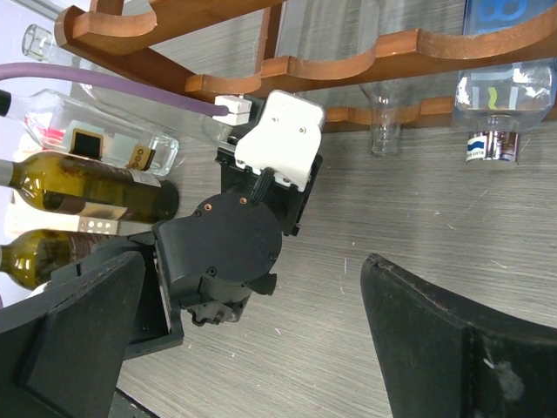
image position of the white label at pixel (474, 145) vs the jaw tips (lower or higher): higher
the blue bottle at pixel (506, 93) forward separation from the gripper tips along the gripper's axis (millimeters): 146
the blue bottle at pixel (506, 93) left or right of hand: right
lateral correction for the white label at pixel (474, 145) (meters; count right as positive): 0.162
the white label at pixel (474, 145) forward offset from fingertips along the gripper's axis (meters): 0.130
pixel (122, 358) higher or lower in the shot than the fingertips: lower
